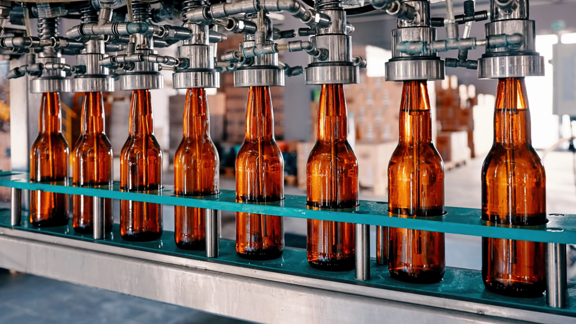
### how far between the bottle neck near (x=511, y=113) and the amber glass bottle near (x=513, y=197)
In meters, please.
About 0.086 meters, straight-line.

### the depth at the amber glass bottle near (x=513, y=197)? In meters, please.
The depth is 0.802 meters.

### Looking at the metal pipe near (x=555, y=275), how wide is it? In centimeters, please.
Somewhere near 1.9 centimeters.

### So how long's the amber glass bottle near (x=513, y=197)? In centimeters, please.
My estimate is 22.4 centimeters.

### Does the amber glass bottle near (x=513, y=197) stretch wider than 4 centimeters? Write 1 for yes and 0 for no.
1

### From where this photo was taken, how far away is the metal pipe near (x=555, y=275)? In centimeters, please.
That's 75.9 centimeters.

